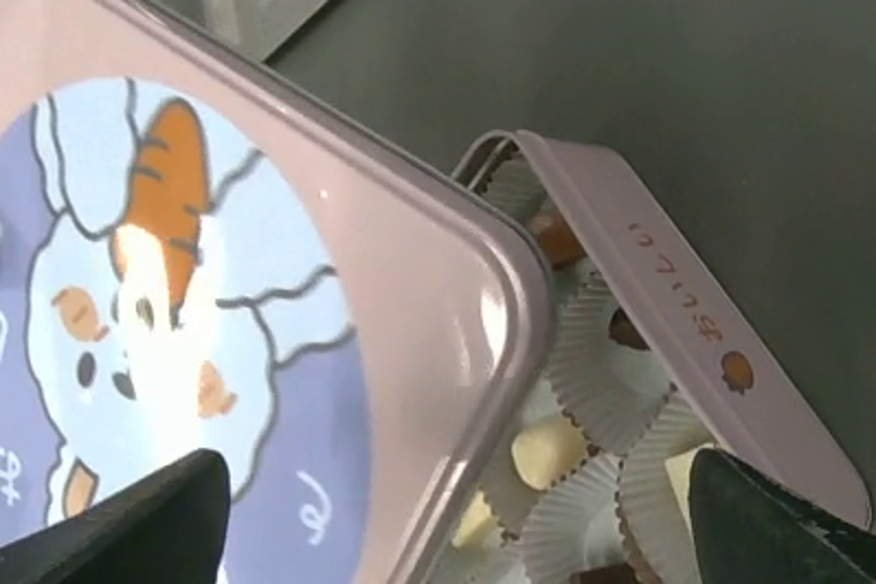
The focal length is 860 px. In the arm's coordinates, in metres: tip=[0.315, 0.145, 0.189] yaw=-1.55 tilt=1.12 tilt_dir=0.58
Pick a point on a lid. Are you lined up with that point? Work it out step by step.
Lid: pixel (211, 266)
Spot straight below the gripper: (870, 416)
Offset right in the image ~ -0.071 m
Offset up in the image ~ 0.037 m
Image right, in the arm's axes = (cos(yaw), sin(yaw)) = (cos(-1.55), sin(-1.55)) = (0.021, -1.000)
Image up, in the arm's axes = (-sin(yaw), cos(yaw)) = (1.000, 0.021)
Move = offset right * image right + offset up * image up = -0.071 * (0.021, -1.000) + 0.037 * (1.000, 0.021) = (0.036, 0.072) m
New position = tip + move = (0.315, 0.145) + (0.036, 0.072) = (0.351, 0.217) m
Length of the move = sqrt(0.036**2 + 0.072**2) = 0.080 m
Lined up (within 0.02 m)? 0.080 >= 0.02, so no
